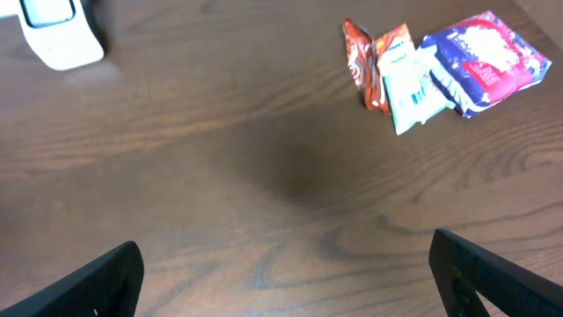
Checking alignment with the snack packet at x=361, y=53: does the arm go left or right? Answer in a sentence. With the gripper as reference, the snack packet at x=361, y=53 sits to the right.
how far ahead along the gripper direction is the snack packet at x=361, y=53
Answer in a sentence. The approach depth from the fingertips to the snack packet at x=361, y=53 is about 0.401 m.
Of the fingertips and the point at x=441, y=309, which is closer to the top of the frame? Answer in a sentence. The fingertips are closer to the top edge than the point at x=441, y=309.
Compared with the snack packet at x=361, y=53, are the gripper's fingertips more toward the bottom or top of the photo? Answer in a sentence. The gripper's fingertips are closer to the bottom edge than the snack packet at x=361, y=53.
